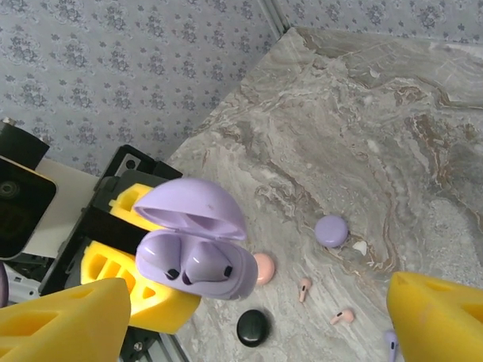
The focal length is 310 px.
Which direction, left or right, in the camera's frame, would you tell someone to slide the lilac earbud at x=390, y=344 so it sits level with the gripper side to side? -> left
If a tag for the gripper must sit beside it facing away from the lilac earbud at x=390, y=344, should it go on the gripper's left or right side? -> left
